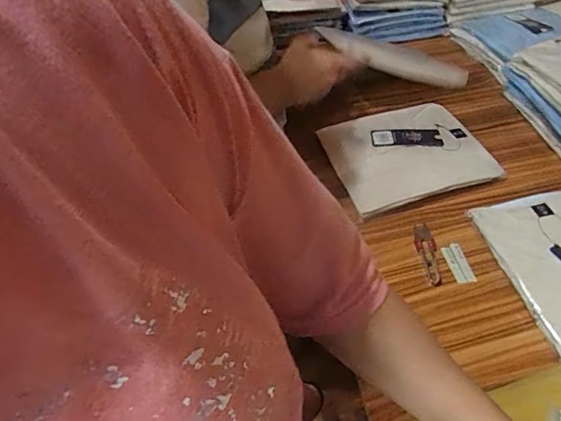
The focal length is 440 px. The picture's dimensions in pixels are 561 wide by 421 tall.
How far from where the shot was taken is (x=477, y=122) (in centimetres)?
78.0

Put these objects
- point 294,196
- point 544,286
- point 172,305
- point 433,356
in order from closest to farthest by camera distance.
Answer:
point 172,305, point 294,196, point 433,356, point 544,286

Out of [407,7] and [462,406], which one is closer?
[462,406]

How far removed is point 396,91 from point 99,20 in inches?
30.70

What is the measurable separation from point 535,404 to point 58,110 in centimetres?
50.7

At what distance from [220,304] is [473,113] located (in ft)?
2.399

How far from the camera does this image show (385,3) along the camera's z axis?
953 millimetres

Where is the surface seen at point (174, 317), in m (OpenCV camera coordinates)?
(-0.043, 0.045, 0.196)

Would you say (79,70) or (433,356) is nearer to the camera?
(79,70)

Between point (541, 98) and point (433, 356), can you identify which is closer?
point (433, 356)

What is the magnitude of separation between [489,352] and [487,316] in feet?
0.159

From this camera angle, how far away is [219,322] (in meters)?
0.219

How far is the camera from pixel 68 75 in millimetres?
169

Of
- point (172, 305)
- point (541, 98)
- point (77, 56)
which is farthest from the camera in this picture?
point (541, 98)

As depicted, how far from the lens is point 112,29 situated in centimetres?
17.6

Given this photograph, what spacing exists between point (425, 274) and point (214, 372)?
42.5cm

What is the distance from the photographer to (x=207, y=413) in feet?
0.690

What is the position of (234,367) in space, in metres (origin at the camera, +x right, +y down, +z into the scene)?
(-0.021, 0.076, 0.222)

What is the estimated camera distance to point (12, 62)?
0.162 m

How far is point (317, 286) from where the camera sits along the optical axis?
0.326 m

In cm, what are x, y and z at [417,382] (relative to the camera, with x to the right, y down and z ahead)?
(10.6, 13.3, 33.4)

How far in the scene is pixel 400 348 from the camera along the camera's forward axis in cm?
34.1

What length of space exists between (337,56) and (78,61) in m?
0.638
